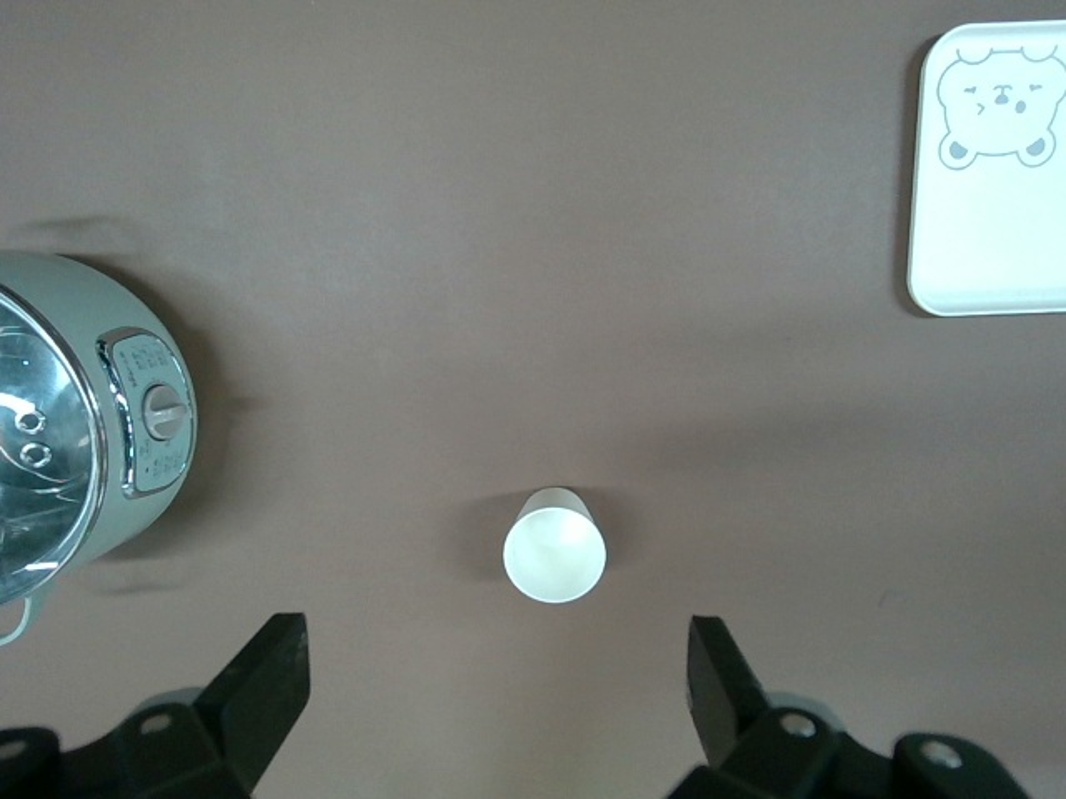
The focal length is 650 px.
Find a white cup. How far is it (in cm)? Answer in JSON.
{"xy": [553, 548], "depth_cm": 48.8}
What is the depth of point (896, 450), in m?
0.558
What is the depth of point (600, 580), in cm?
57.8
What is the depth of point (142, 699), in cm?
59.5
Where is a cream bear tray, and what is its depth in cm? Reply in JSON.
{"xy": [990, 157], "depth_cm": 51.2}
